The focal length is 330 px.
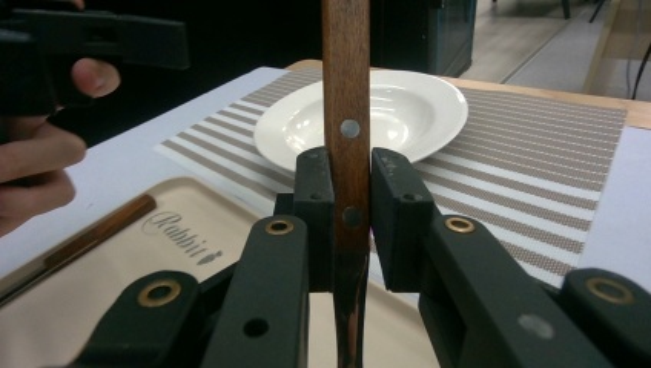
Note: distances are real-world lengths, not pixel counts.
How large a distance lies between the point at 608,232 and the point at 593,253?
0.080 feet

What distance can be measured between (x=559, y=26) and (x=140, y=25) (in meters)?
3.12

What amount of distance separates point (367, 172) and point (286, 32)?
1047mm

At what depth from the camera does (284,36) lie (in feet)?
3.36

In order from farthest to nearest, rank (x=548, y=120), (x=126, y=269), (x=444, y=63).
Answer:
1. (x=444, y=63)
2. (x=548, y=120)
3. (x=126, y=269)

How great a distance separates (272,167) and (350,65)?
261 millimetres

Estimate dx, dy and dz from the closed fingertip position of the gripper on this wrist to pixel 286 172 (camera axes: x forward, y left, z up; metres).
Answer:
(0.226, 0.048, 0.018)

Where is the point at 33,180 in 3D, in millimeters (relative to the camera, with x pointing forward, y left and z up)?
(184, 162, 2)

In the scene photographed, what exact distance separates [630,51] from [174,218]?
150.9 centimetres

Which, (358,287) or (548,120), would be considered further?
(548,120)

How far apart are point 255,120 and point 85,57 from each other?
275 mm

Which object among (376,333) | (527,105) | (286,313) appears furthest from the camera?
(527,105)

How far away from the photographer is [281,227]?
7.3 cm

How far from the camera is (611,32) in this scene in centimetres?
115.0

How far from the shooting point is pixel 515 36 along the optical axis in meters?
2.46

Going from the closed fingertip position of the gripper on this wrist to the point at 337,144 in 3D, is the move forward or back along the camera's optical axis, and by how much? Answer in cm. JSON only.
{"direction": "back", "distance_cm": 1.8}

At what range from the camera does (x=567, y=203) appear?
247 millimetres

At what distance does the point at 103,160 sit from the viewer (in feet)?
1.43

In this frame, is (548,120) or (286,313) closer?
(286,313)

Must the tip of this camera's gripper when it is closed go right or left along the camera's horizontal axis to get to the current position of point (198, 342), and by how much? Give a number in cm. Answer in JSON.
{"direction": "left", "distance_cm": 3.1}

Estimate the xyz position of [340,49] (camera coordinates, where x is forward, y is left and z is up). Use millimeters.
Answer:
(96, -4, 39)

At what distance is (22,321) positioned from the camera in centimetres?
24.3

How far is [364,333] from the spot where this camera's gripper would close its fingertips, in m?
0.11

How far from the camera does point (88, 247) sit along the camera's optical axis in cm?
29.0

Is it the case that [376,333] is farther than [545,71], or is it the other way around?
[545,71]

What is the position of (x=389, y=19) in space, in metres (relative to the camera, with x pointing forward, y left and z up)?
(1.312, -0.254, 0.651)

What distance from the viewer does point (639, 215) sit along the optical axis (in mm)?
228
